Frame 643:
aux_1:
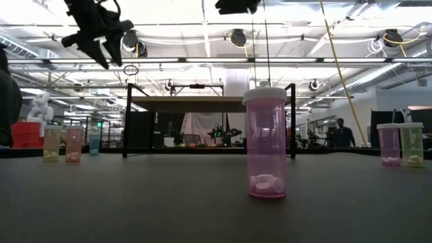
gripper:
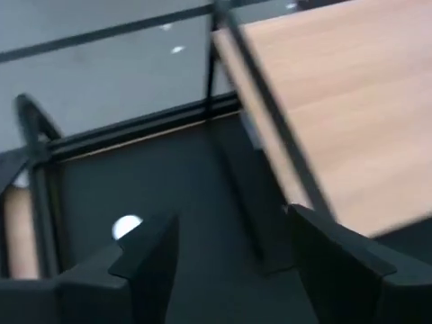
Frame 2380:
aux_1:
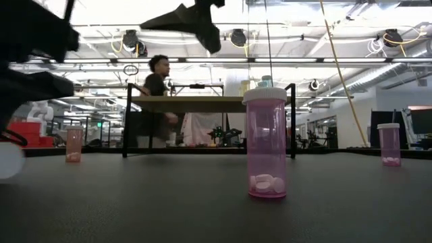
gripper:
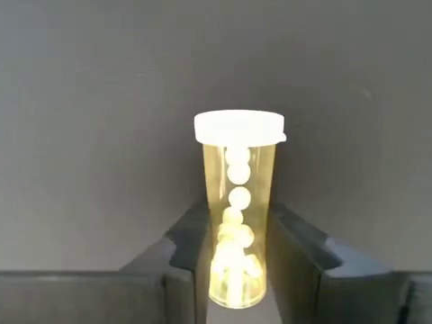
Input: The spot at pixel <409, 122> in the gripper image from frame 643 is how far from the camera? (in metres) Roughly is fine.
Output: It's about 0.2 metres away.
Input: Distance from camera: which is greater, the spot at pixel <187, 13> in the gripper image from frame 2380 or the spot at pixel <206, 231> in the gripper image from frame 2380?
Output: That's the spot at pixel <187, 13> in the gripper image from frame 2380.
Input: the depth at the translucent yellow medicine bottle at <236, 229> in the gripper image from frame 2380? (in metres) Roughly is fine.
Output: The camera is 0.1 metres from the translucent yellow medicine bottle at <236, 229> in the gripper image from frame 2380.
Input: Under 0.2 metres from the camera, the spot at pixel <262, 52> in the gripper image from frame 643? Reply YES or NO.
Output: NO.
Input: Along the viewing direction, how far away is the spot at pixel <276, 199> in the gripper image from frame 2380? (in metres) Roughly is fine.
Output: It's about 0.1 metres away.
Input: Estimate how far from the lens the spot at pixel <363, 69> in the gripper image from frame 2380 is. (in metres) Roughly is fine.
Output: About 0.1 metres from the camera.
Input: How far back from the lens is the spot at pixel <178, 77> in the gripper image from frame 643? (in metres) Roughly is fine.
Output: Depth: 1.4 metres.
